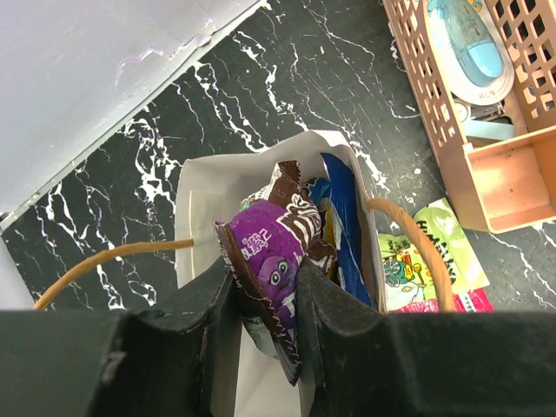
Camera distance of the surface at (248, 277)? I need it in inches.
4.4
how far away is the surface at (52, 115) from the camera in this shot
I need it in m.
0.389
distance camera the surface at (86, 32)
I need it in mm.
329
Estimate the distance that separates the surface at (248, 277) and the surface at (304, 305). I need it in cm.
2.1
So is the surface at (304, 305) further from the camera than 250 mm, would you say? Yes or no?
no
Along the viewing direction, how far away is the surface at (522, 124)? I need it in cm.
31.1
